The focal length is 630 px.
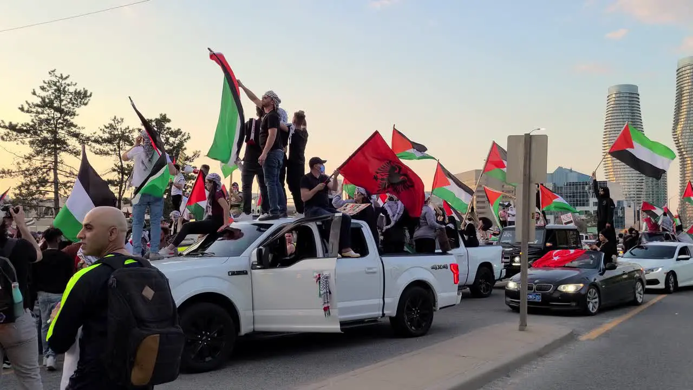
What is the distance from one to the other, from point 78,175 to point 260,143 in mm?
2705

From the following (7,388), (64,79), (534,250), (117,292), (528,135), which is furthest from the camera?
(64,79)

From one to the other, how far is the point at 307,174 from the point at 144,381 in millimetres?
6537

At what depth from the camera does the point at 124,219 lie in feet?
11.3

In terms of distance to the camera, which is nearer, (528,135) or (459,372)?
(459,372)

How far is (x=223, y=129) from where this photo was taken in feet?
34.3

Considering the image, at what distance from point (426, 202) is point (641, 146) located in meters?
12.0

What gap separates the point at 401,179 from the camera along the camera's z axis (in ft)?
36.8

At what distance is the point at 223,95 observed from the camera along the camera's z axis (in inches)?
424

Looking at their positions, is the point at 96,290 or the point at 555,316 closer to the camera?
the point at 96,290

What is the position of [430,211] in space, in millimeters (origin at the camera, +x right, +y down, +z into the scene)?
(1733, 340, 12883)

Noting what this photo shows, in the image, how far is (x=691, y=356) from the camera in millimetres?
8703

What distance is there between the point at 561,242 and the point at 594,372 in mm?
13480

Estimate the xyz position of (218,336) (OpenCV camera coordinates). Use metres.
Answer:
(-1.57, 1.73, 7.66)

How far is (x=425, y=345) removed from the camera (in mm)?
9516

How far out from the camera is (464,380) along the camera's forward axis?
267 inches

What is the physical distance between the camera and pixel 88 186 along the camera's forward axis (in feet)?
30.0

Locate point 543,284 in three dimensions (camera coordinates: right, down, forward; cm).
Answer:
(405, 185, 1289)

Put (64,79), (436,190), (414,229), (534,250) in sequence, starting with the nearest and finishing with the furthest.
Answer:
(414,229), (534,250), (436,190), (64,79)

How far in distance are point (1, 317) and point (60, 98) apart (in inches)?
1881

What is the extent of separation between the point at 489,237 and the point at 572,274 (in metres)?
16.8

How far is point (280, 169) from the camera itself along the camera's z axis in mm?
10039

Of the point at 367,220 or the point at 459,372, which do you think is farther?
the point at 367,220
